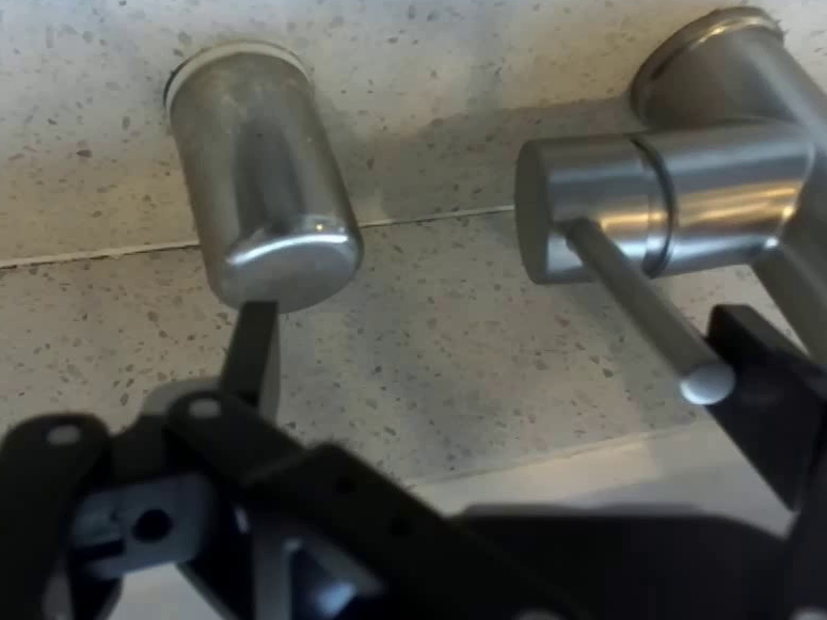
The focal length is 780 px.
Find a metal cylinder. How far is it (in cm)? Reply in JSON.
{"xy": [276, 228], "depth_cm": 19.7}
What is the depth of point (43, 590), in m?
0.081
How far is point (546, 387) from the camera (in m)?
0.272
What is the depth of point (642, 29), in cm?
25.9
